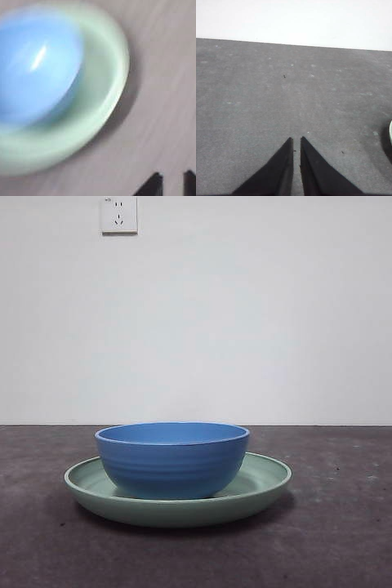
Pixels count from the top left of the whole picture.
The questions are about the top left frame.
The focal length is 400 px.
[request] Estimate, in the real 3D scene, the distance from the blue bowl at pixel 17,72 to the point at 87,15. Use m.
[reply] roughly 0.117 m
[request] Estimate, in the real 3D scene, the distance from the point at 13,62 to the point at 130,87. Use m.
[reply] roughly 0.143 m
[request] Estimate, in the real 3D scene, the distance from the point at 122,141 to the point at 38,148. Use m.
[reply] roughly 0.087 m
[request] Estimate, in the real 3D scene, the distance from the point at 65,190 to the point at 108,88. Use m.
[reply] roughly 0.119 m
